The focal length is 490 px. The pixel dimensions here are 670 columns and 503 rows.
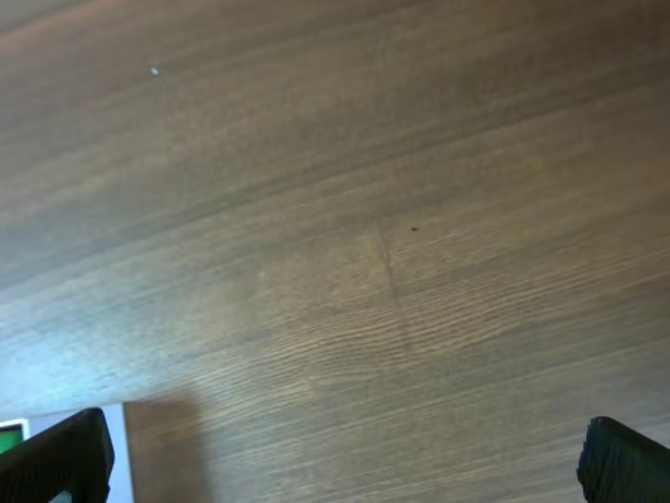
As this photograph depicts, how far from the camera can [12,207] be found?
1.333 ft

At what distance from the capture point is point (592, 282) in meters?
0.323

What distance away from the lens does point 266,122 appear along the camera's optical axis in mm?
386

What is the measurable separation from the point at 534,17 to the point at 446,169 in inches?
5.60

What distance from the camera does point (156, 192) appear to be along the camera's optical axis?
388mm

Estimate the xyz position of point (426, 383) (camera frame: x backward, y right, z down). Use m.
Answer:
(-0.326, 0.063, 0.090)

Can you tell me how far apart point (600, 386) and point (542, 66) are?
0.235 meters

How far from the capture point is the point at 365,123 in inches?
14.67

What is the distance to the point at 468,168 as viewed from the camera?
1.158ft

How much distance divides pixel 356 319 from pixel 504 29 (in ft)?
0.823

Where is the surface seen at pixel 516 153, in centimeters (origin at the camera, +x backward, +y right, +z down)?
(-35.0, 13.3, -7.2)

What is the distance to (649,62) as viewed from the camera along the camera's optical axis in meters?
0.348

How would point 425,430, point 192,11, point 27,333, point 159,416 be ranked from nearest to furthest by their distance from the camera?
point 425,430, point 159,416, point 27,333, point 192,11

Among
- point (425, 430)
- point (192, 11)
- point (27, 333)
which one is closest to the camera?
point (425, 430)

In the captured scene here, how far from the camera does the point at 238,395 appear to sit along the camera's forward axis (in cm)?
34.5

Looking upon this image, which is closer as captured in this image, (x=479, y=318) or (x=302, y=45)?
(x=479, y=318)

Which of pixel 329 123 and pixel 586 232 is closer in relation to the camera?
pixel 586 232

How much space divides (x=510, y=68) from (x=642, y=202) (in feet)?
0.451

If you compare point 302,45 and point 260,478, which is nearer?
point 260,478

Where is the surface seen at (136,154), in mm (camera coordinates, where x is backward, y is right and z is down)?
(-398, -159, -78)

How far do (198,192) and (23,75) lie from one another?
0.666ft

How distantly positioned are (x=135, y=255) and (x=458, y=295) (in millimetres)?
246

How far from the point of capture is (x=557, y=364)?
1.035 ft
